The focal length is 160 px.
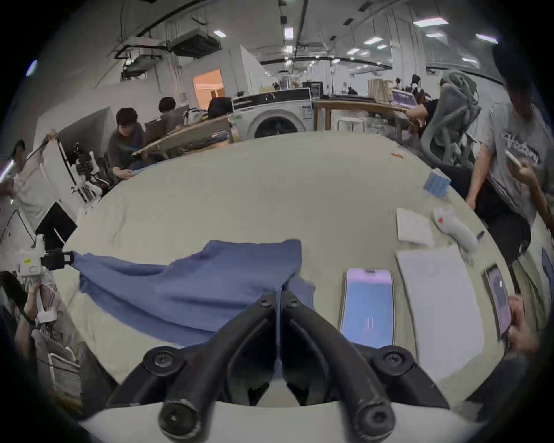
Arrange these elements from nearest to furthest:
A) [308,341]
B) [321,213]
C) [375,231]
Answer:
[308,341], [375,231], [321,213]

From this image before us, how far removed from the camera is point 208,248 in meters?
0.261

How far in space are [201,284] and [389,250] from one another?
292 millimetres

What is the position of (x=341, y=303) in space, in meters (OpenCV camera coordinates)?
(0.084, 0.106, 0.185)

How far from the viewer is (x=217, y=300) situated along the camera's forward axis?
0.180 meters

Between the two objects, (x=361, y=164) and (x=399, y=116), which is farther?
(x=399, y=116)

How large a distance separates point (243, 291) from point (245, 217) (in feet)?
0.593

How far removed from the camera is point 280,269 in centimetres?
22.1

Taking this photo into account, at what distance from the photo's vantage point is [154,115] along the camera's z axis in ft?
12.157

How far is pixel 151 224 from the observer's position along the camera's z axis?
1.253 feet

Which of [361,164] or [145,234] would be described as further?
[361,164]

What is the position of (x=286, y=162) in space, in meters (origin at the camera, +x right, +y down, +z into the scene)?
(0.031, -0.203, 0.535)

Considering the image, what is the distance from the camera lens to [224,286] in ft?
0.638

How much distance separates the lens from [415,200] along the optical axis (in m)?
0.304

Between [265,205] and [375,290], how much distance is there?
10.76 inches

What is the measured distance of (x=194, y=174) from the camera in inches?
23.61

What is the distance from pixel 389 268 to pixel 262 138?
3.035ft

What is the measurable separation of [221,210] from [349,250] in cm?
29.0

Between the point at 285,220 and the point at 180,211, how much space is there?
29.7cm

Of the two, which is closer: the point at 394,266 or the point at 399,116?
the point at 394,266

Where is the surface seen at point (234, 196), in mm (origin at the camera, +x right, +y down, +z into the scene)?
(-111, -66, 414)

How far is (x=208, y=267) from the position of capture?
234 mm

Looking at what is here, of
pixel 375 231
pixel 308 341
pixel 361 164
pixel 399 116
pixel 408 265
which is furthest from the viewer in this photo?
pixel 399 116
